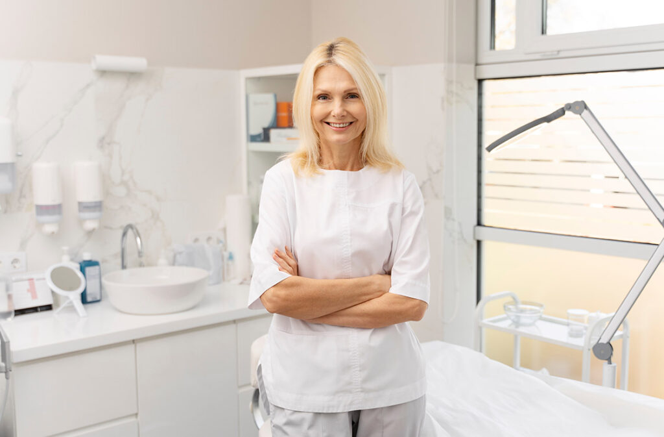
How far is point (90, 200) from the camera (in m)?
2.562
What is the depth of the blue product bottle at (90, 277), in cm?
258.4
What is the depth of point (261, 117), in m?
2.977
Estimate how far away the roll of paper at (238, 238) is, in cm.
294.3
